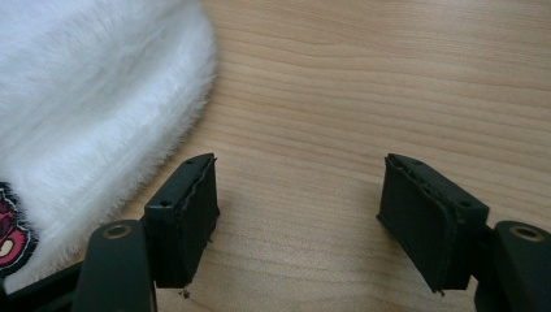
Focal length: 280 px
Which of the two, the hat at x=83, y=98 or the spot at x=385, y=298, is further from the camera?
The hat at x=83, y=98.
